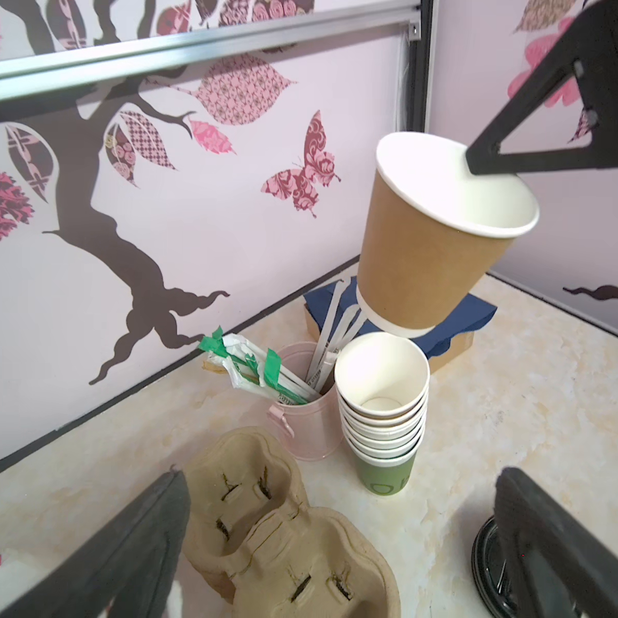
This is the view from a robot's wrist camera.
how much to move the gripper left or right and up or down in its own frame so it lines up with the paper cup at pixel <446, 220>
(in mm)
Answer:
You'd move 49 mm to the right and 47 mm up.
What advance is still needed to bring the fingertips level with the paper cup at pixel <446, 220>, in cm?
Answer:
8.8 cm along the approach axis.
